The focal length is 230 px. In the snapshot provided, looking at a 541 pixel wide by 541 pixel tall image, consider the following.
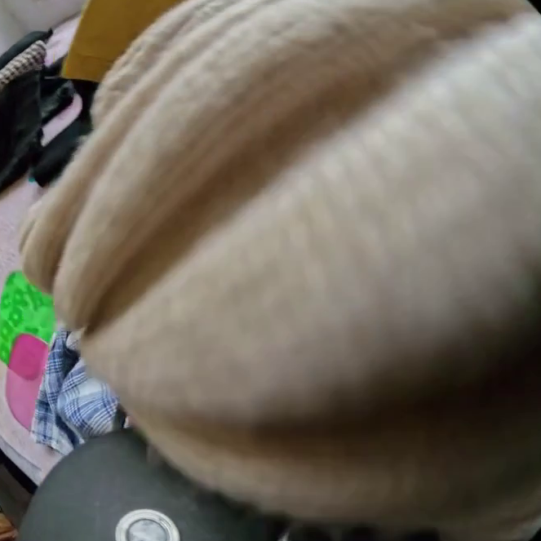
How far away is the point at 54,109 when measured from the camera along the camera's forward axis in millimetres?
250

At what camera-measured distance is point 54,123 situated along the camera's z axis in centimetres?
25.1

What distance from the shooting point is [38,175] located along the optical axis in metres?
0.20

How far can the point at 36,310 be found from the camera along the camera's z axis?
0.17m

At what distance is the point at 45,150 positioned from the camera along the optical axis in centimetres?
21.9
